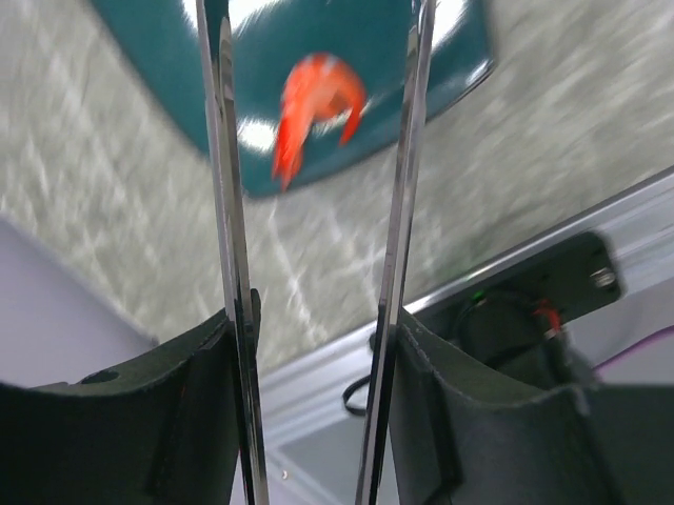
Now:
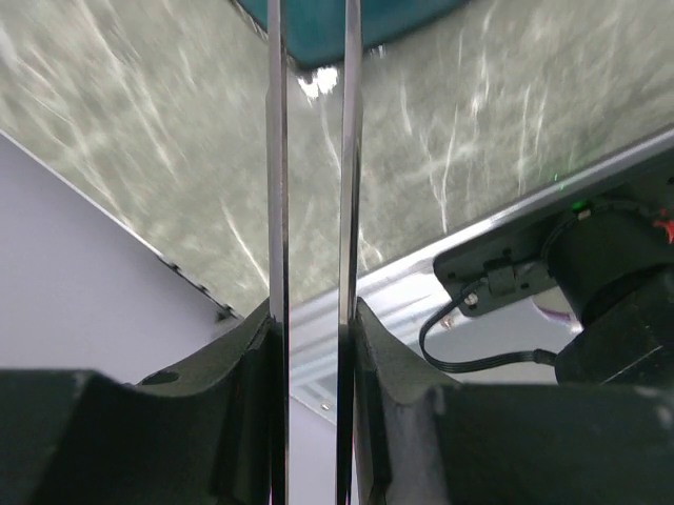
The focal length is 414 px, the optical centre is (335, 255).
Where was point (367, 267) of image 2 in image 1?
[315, 344]
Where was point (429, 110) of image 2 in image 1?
[352, 224]
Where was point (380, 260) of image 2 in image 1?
[326, 337]
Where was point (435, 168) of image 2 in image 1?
[362, 266]
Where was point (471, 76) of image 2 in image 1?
[380, 201]
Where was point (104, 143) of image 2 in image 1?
[106, 245]
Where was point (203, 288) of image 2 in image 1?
hidden
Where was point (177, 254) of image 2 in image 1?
[157, 327]
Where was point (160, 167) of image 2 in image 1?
[148, 262]
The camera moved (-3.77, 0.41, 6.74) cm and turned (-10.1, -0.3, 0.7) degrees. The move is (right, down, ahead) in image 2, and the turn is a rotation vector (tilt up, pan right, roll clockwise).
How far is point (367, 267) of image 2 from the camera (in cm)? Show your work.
In image 1: (315, 344)
Lens distortion: small
Without the rotation = (315, 344) rotated by (10.1, 0.3, -0.7) degrees = (318, 270)
Disparity in x = 318 - 367 = -49 px
Pixels from centre = 318 - 335 = -17 px
Depth = (focal length * move right - pixels from centre * move ahead) / disparity = (414 * (-3.77) - (-17) * 6.74) / (-49) = (-1560.78 - (-114.58)) / (-49) = -1446.2 / (-49) = 29.5 cm
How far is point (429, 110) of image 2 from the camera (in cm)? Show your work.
In image 1: (352, 224)
Lens distortion: small
Without the rotation = (352, 224) rotated by (10.1, 0.3, -0.7) degrees = (354, 149)
Disparity in x = 354 - 429 = -75 px
Pixels from centre = 354 - 335 = 19 px
Depth = (focal length * move right - pixels from centre * move ahead) / disparity = (414 * (-3.77) - 19 * 6.74) / (-75) = (-1560.78 - 128.06) / (-75) = -1688.84 / (-75) = 22.5 cm
